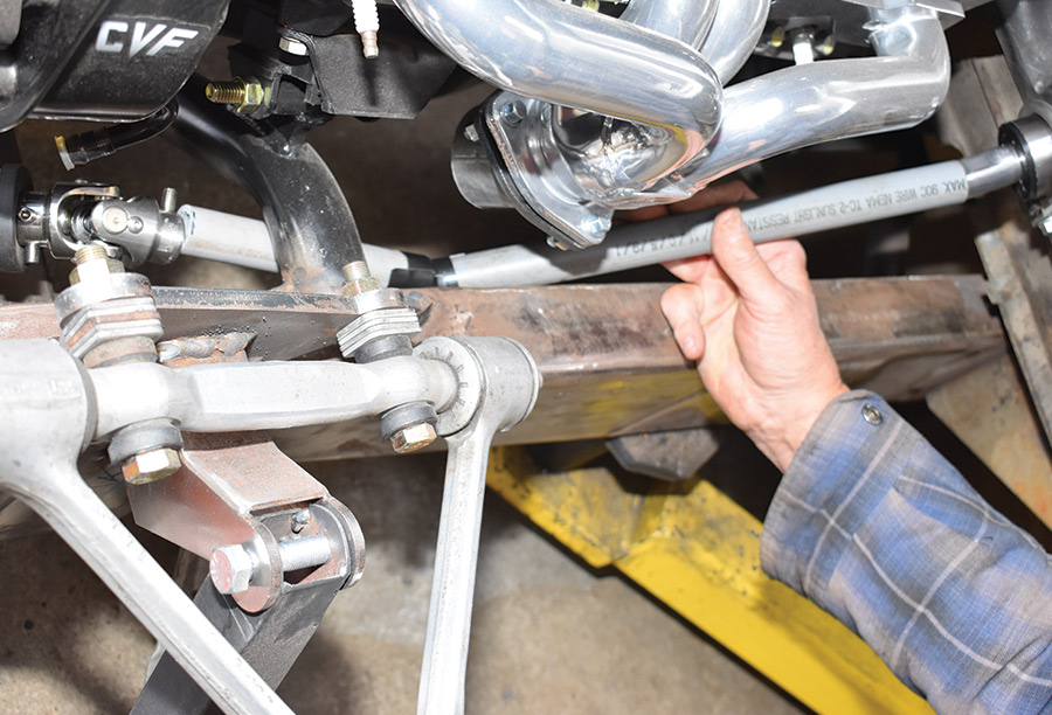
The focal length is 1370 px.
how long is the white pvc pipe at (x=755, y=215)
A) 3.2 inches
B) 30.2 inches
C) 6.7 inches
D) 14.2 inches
D)
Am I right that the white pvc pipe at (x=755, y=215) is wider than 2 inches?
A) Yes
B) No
B)
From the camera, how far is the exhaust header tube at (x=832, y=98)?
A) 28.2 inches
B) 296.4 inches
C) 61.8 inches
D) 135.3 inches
A)
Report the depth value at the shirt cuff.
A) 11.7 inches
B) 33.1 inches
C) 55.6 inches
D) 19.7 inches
B)
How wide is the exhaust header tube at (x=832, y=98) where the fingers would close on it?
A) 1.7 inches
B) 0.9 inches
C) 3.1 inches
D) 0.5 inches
A)
